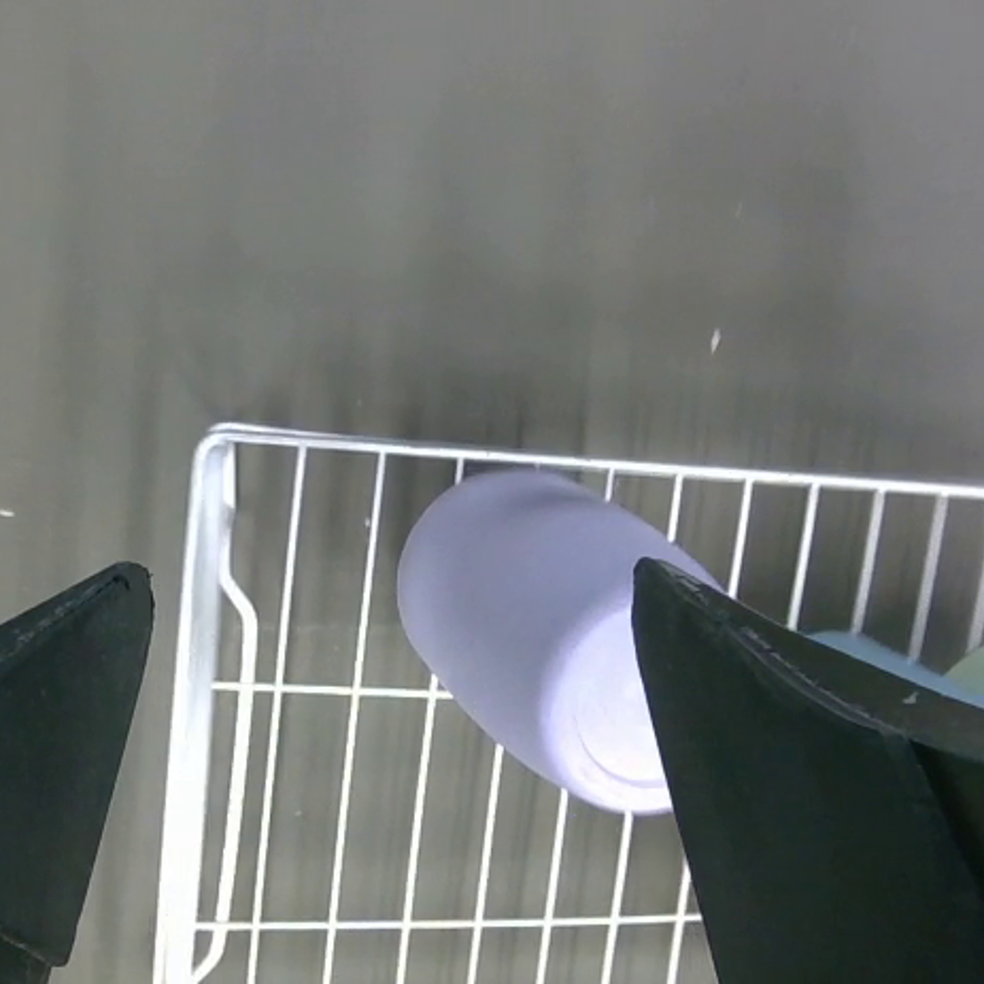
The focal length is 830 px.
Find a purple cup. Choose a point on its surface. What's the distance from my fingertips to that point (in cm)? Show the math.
Where the fingertips would meet: pixel (388, 582), depth: about 14.9 cm
Purple cup: pixel (515, 564), depth: about 20.5 cm
Forward = object depth - fingertip depth = 20.5 - 14.9 = 5.6 cm
Right of the fingertips: about 3.2 cm
Down from the fingertips: about 0.3 cm
Straight-line distance = sqrt(forward^2 + right^2 + down^2) = sqrt(5.6^2 + 3.2^2 + 0.3^2) = 6.5 cm
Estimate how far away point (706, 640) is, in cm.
11.2
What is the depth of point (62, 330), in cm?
28.9
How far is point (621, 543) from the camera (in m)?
0.191
